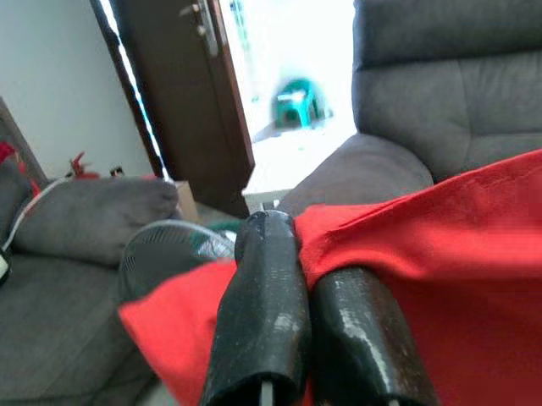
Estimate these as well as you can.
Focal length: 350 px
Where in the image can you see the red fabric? column 439, row 255
